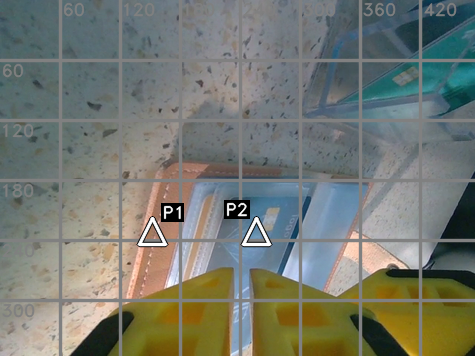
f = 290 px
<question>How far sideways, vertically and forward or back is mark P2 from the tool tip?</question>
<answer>0.006 m to the right, then 0.001 m up, then 0.026 m forward</answer>
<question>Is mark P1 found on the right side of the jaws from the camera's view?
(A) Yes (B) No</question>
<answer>(B)</answer>
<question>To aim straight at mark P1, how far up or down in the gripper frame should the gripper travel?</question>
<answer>0.017 m up</answer>
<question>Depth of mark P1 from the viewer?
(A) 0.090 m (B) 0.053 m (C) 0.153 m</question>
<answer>(A)</answer>
